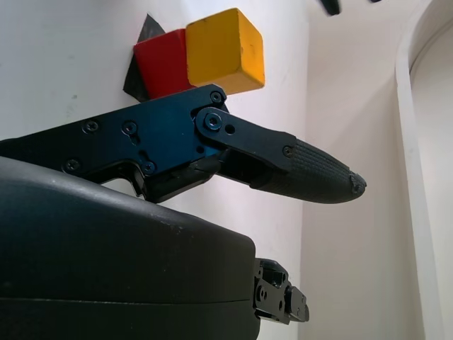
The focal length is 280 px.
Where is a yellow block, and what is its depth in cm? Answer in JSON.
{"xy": [224, 42], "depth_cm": 19.2}
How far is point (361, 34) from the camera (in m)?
0.70
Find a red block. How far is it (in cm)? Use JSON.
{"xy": [161, 57], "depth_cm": 21.6}
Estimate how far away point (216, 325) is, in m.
0.08
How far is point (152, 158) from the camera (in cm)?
8.2
